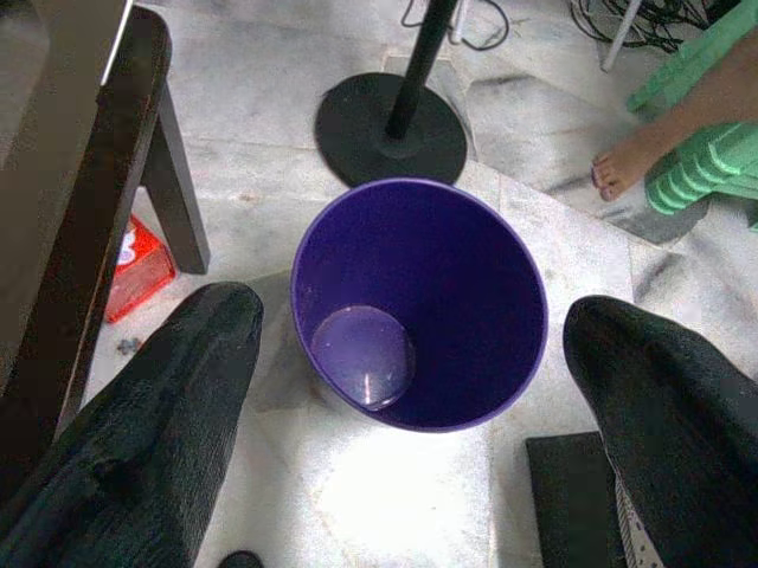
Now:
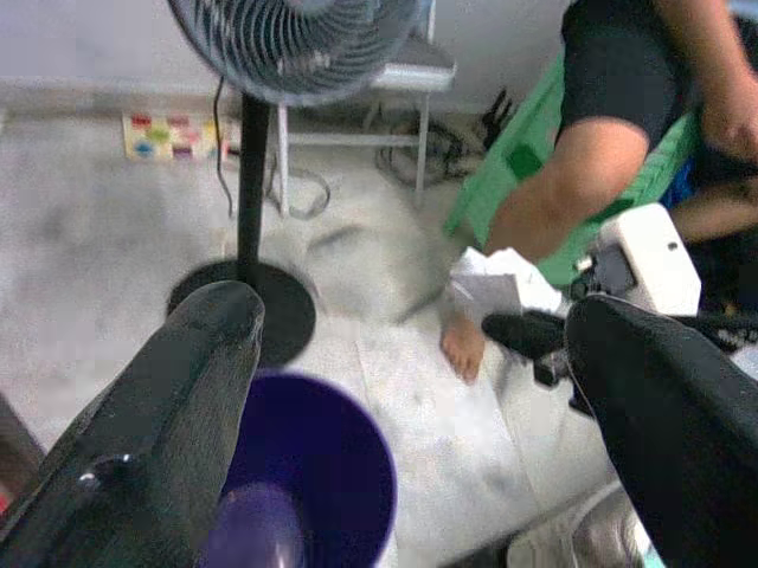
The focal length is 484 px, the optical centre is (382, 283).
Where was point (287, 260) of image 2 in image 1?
[447, 93]
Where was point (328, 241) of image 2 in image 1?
[495, 84]
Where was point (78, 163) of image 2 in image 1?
out of view
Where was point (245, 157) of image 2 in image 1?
out of view
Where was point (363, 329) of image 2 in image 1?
[510, 188]
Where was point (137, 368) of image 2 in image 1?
on the gripper
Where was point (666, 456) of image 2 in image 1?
on the gripper
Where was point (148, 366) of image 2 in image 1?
on the gripper
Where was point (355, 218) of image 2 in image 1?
[531, 66]
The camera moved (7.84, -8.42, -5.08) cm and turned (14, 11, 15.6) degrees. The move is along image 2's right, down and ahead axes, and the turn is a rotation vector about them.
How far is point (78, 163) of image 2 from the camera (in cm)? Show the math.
In image 1: out of view, so can't triangulate
Estimated depth: about 109.9 cm
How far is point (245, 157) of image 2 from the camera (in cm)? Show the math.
In image 1: out of view, so can't triangulate
Estimated depth: about 71.1 cm
